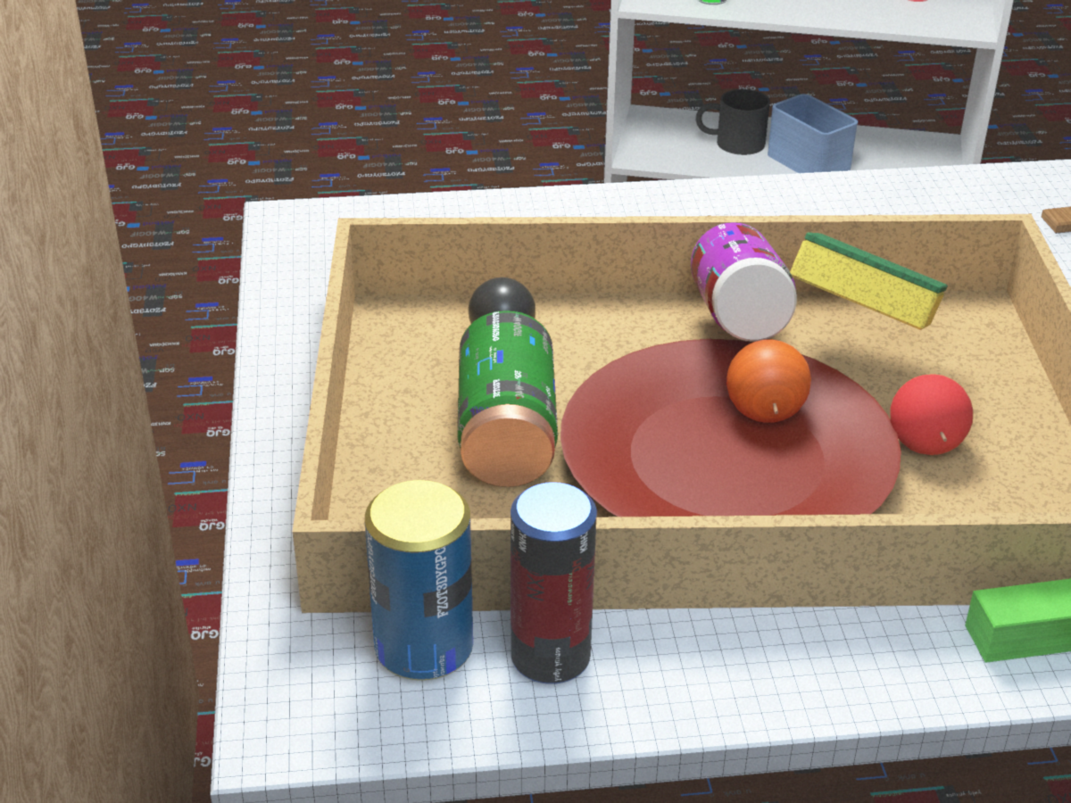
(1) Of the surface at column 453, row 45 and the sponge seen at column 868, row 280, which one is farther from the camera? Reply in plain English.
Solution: That's the surface at column 453, row 45.
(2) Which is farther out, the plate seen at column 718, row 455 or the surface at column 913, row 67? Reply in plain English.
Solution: The surface at column 913, row 67 is the more distant one.
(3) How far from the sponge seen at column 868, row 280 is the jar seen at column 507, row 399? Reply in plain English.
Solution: Looks like 304 mm.
